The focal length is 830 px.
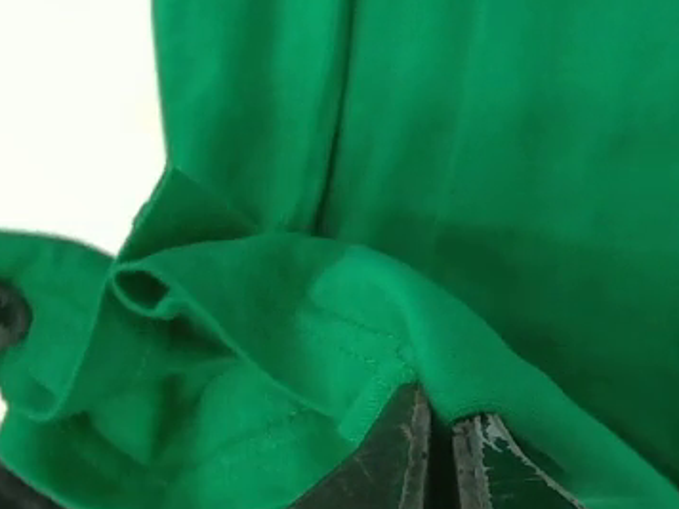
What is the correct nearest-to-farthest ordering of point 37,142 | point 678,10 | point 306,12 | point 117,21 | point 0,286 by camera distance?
point 678,10, point 0,286, point 306,12, point 117,21, point 37,142

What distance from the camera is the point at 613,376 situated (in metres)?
0.208

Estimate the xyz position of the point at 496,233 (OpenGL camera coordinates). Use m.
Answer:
(0.044, 0.006, -0.225)

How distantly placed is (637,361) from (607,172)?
4.9 cm

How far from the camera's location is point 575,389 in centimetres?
21.4

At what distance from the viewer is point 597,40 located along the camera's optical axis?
0.200 meters

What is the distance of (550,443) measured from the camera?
137 millimetres

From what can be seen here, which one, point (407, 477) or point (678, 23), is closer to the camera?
point (407, 477)

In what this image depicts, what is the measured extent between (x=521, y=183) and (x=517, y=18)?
43 millimetres

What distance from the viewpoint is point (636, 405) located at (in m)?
0.204

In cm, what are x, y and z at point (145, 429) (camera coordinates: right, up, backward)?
(-4.4, -4.1, -20.2)

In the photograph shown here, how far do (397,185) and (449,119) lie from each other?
0.026 m

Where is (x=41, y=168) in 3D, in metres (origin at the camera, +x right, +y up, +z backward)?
(-0.136, 0.040, -0.406)

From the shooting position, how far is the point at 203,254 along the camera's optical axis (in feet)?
0.601

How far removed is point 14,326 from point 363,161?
106 millimetres

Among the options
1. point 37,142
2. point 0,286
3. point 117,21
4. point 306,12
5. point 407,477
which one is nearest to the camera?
point 407,477

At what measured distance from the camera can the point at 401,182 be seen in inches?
9.70

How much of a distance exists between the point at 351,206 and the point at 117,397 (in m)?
0.094

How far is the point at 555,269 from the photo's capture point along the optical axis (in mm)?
216

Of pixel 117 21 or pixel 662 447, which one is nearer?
pixel 662 447

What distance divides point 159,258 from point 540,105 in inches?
4.07

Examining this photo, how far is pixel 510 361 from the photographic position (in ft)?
0.480

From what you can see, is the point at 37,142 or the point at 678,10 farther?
the point at 37,142
